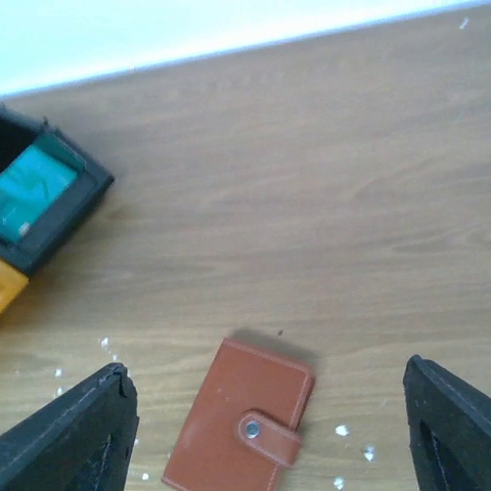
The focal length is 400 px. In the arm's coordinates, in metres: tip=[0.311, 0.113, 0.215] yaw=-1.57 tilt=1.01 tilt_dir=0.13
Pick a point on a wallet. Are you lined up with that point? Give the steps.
Wallet: at (238, 439)
Going straight down, the gripper lands at: (334, 447)
Offset right in the image ≈ -0.061 m
Offset up in the image ≈ 0.005 m
Image right, in the arm's axes = (cos(yaw), sin(yaw)) = (cos(-1.57), sin(-1.57)) = (0.001, -1.000)
Image up, in the arm's axes = (-sin(yaw), cos(yaw)) = (1.000, 0.001)
Move = offset right × image right + offset up × image up = -0.061 × (0.001, -1.000) + 0.005 × (1.000, 0.001) = (0.005, 0.061) m
Target = tip + move = (0.311, 0.113) + (0.005, 0.061) = (0.316, 0.174) m
Distance to move = √(0.005² + 0.061²) = 0.061 m
Lined up (within 0.02 m)? 0.061 ≥ 0.02, so no
